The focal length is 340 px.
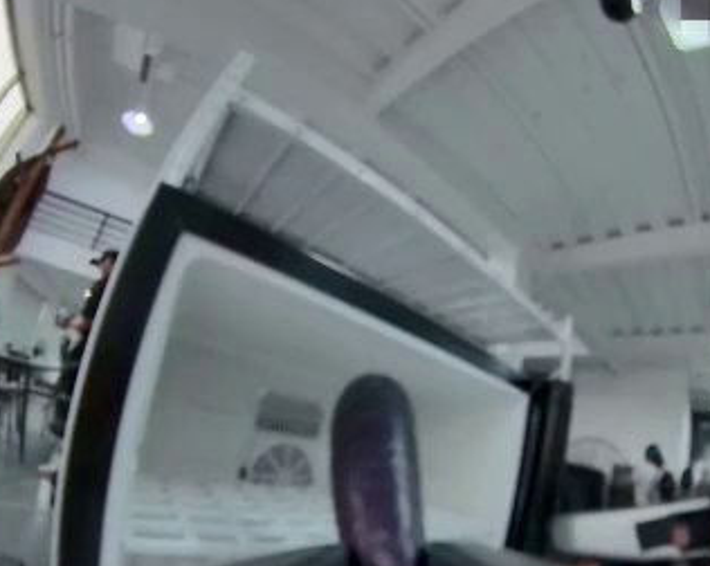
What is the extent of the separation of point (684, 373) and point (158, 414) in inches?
224.76

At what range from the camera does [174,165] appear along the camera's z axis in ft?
2.29

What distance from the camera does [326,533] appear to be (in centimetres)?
18.9

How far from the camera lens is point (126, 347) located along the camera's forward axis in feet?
0.47

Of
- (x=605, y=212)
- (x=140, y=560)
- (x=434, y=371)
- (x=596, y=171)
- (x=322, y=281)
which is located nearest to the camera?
(x=140, y=560)

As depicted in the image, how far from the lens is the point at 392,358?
28.6 cm

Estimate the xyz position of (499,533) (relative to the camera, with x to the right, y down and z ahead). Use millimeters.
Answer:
(159, 267, 281)

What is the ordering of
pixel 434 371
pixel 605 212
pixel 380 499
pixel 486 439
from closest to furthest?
pixel 380 499, pixel 434 371, pixel 486 439, pixel 605 212

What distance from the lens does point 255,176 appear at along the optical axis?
1.12 m

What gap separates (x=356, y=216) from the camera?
1.20 metres

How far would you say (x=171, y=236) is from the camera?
16.8cm

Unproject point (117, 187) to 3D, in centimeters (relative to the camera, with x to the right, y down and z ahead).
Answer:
(-325.3, -147.1, 438.3)

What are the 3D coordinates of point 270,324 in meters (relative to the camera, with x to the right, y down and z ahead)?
(-0.063, 0.030, 0.252)

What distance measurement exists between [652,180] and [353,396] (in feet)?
8.21

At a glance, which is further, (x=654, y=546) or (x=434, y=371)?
(x=434, y=371)

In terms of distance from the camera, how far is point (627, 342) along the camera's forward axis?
3.31 m

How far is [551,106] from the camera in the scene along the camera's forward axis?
63.62 inches

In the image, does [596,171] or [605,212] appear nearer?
[596,171]

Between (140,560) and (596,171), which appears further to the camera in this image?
(596,171)

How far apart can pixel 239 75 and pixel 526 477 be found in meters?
1.03

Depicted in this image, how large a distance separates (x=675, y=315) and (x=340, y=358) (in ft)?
13.51

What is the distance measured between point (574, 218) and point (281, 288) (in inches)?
105.60

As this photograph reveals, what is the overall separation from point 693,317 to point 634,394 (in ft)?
5.61
